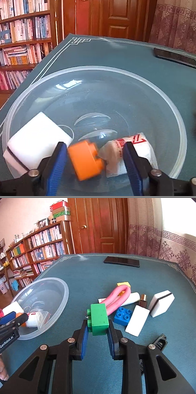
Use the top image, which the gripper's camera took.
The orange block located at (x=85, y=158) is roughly 24 mm across.
